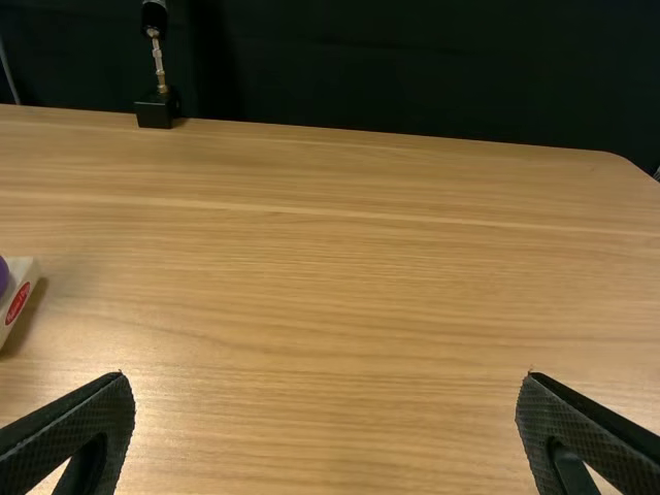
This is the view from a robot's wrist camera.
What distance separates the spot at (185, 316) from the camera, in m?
0.29 metres
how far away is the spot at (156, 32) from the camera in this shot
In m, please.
0.53 metres
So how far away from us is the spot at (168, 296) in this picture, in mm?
308 millimetres
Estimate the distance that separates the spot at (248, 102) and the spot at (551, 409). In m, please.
0.72 metres
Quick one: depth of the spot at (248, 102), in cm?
71 centimetres
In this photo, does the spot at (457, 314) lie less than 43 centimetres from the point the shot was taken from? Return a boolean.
True
